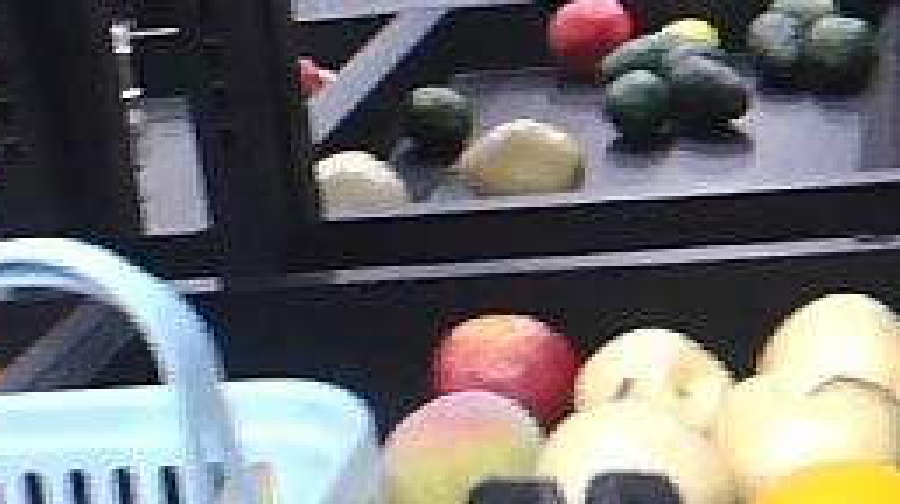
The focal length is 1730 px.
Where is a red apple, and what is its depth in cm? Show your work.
Pixel: (509, 355)
Opposite edges: (440, 342), (572, 379)
Span in pixels = √((572 − 440)² + (379 − 342)²) = 137 px
True span ≈ 6.8 cm
Depth = focal length × true span ÷ span in pixels = 1730 × 6.8 ÷ 137 = 85.9 cm
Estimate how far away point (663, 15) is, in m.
1.725
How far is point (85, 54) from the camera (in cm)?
103.5
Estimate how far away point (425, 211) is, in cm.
106.0
